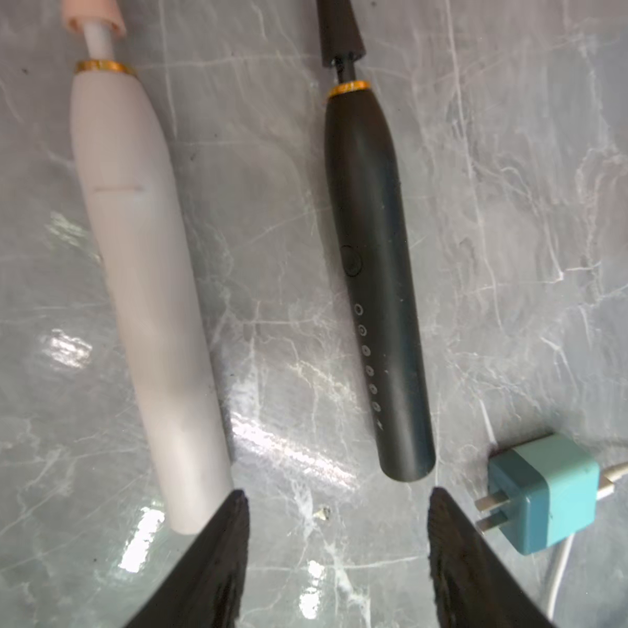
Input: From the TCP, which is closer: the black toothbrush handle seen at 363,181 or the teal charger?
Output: Of the black toothbrush handle and the teal charger, the fingers are closer to the black toothbrush handle.
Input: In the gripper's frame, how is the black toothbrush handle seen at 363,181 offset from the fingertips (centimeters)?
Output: Measured from the fingertips in the gripper's own frame, the black toothbrush handle seen at 363,181 lies 0.7 centimeters to the right, 7.1 centimeters up and 5.2 centimeters forward.
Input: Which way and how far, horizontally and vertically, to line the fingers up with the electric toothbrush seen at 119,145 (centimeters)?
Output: Getting the TCP in line with the electric toothbrush seen at 119,145 takes 5.7 centimeters to the left and 8.2 centimeters up.
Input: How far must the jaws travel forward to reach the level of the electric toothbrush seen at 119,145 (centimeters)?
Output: The electric toothbrush seen at 119,145 lies ahead of the gripper tips, along the gripper axis, by 3.7 centimeters.
